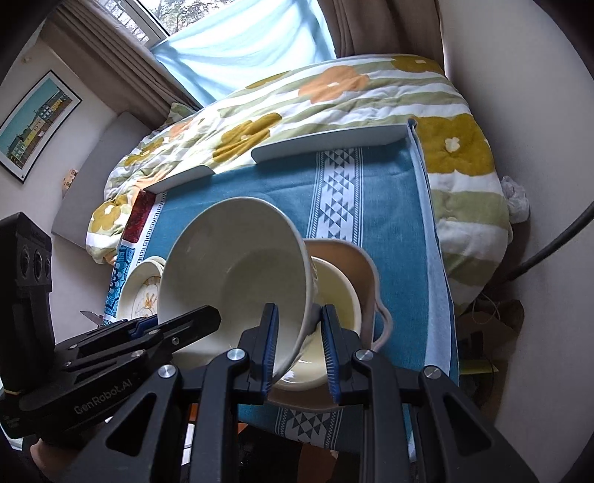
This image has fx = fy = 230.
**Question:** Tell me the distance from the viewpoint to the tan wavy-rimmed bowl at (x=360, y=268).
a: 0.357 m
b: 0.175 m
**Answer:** b

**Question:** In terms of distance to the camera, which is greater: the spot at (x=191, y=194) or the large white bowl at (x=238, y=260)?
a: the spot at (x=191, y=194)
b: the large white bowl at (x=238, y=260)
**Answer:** a

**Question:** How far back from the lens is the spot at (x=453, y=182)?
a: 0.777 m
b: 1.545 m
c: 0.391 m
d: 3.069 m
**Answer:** c

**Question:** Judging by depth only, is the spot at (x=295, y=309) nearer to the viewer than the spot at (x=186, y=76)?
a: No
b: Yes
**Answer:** b

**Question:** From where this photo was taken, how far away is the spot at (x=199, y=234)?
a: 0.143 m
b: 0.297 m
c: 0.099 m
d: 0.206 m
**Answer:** a

